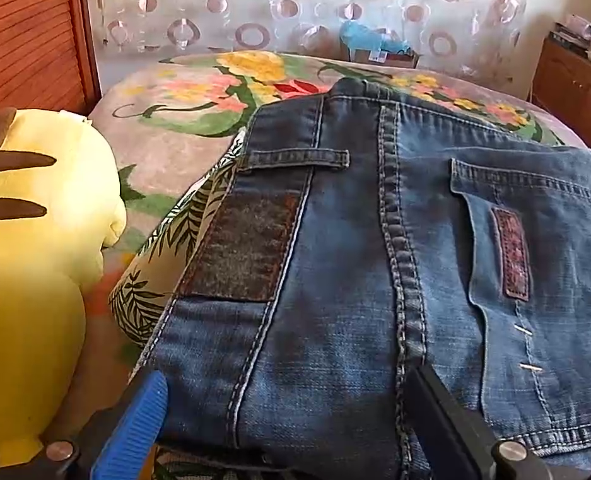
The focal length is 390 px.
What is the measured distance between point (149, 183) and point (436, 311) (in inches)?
19.13

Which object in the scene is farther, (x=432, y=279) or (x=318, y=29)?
(x=318, y=29)

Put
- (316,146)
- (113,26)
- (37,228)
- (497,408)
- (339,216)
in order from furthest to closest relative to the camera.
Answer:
(113,26) > (37,228) > (316,146) > (339,216) > (497,408)

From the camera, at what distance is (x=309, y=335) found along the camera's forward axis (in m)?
0.120

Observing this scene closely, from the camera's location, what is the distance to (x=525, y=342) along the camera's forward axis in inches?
5.00

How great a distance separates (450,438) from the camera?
0.244 ft

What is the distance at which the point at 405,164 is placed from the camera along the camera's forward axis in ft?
0.607

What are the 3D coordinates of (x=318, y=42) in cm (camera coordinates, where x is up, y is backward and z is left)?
(92.2, -165.2, -10.9)

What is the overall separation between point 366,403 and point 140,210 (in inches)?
17.95

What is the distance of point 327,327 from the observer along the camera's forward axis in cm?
12.3

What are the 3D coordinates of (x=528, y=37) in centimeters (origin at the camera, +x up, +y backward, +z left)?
(107.9, -156.2, -120.0)

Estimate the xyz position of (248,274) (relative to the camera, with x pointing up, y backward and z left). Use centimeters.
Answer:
(-1.3, -14.4, 1.8)

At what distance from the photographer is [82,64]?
31.15 inches

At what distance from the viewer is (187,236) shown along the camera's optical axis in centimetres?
24.9

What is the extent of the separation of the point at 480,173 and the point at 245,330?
0.141 m

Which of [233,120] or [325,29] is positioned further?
[325,29]

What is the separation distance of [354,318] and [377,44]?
1.743m

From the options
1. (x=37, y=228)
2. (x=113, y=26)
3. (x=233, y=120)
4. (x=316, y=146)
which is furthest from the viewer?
(x=113, y=26)

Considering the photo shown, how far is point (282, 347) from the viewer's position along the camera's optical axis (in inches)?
4.62

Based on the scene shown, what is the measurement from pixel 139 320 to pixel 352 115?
261 mm

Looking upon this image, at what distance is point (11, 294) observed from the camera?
24.0 centimetres

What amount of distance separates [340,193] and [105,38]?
1.898 m

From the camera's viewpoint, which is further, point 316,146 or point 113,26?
point 113,26
